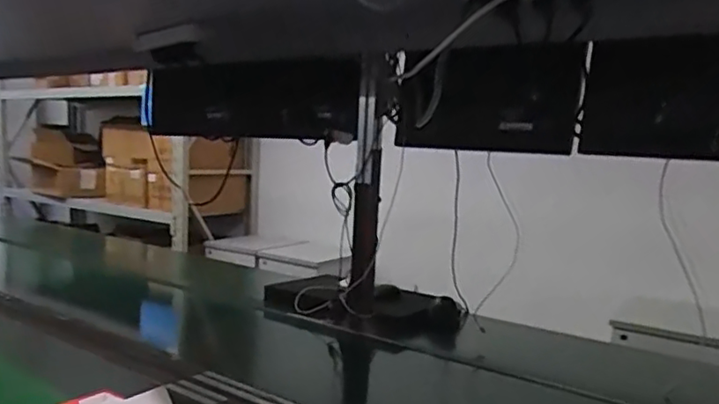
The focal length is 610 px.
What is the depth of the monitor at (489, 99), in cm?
120.6
